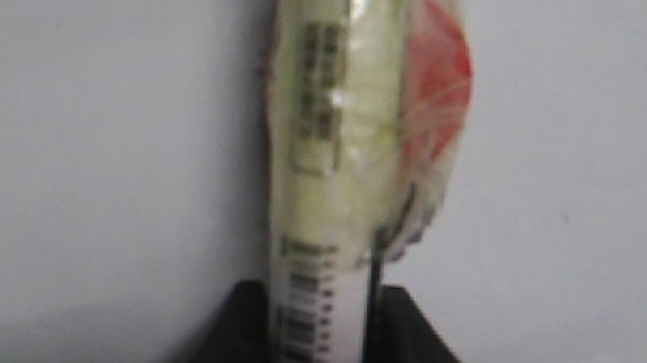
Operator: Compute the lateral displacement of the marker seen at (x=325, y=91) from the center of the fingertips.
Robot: 0.1 cm to the right
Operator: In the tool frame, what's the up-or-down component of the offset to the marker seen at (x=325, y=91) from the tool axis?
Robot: 4.6 cm up
